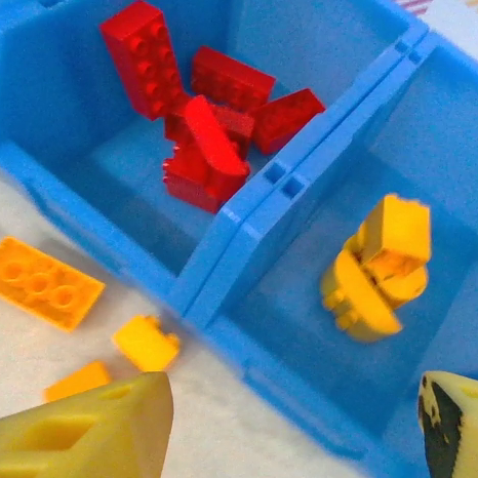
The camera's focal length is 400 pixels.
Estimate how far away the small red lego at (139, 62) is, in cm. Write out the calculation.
Physical span ≈ 3.4 cm
Opposite edges: (118, 71), (171, 49)
Span in pixels = √((171 − 118)² + (71 − 49)²) = 57 px
Distance from the camera = focal length × physical span / span in pixels = 400 × 3.4 / 57 = 23.9 cm
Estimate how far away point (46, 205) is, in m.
0.23
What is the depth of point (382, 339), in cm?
28.3
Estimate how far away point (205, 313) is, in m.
0.20
